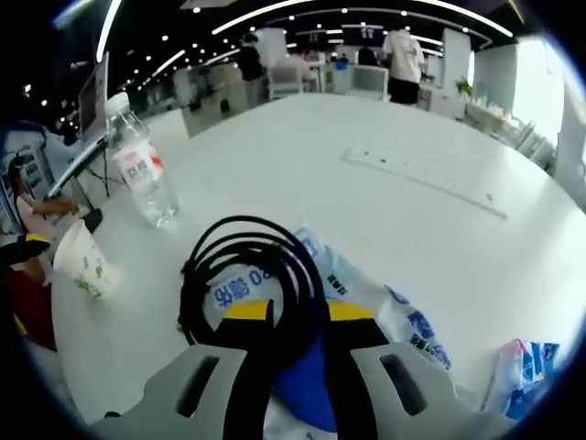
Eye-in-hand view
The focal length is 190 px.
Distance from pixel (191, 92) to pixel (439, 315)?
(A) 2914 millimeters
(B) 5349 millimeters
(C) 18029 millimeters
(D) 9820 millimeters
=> B
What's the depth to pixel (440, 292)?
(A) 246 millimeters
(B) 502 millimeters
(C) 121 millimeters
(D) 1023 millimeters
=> C
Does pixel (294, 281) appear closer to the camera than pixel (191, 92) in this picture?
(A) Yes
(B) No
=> A
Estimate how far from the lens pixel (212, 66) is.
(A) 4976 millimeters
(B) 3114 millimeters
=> B
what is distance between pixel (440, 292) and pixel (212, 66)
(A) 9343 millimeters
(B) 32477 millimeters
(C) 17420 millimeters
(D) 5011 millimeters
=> D
